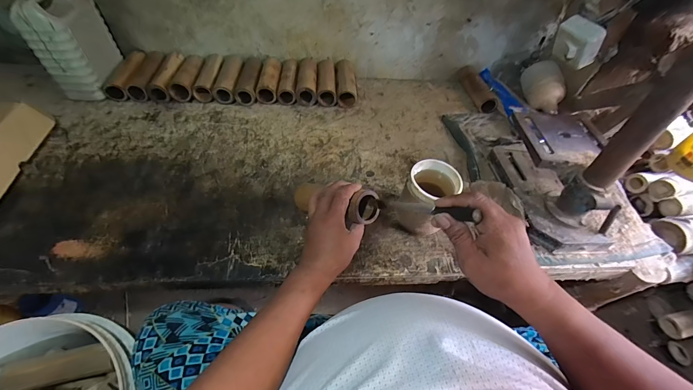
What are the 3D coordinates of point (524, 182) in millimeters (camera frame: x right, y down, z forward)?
(383, -28, 656)

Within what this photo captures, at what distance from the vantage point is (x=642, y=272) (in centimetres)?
58.3

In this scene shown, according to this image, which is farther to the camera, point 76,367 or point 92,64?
point 92,64

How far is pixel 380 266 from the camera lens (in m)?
0.570

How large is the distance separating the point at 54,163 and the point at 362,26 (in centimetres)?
83.0

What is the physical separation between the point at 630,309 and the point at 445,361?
826 mm

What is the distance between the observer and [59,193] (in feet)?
2.106

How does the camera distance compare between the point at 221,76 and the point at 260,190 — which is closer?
the point at 260,190

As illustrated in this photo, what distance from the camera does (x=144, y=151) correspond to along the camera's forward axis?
2.372 ft

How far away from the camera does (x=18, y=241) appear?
56.7 centimetres

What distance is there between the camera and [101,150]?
71.6 centimetres

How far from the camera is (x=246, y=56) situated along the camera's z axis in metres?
0.925

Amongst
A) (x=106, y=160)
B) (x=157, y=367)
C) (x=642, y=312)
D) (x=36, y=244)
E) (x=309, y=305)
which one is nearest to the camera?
(x=309, y=305)

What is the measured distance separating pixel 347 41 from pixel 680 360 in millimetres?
1109

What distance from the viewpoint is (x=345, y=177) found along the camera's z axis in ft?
2.322

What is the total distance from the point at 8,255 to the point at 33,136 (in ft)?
0.920

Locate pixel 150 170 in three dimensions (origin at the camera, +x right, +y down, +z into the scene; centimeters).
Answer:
(-44.3, -5.5, 68.9)

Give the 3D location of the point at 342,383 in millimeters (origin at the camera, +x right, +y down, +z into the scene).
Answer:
(-4, 181, 294)

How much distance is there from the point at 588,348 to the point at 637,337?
2.523ft

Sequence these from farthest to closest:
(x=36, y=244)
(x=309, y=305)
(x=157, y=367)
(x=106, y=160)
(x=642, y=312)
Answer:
1. (x=642, y=312)
2. (x=106, y=160)
3. (x=36, y=244)
4. (x=157, y=367)
5. (x=309, y=305)

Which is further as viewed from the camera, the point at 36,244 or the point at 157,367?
the point at 36,244

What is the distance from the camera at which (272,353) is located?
34.5cm

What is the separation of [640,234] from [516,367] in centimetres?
53.6
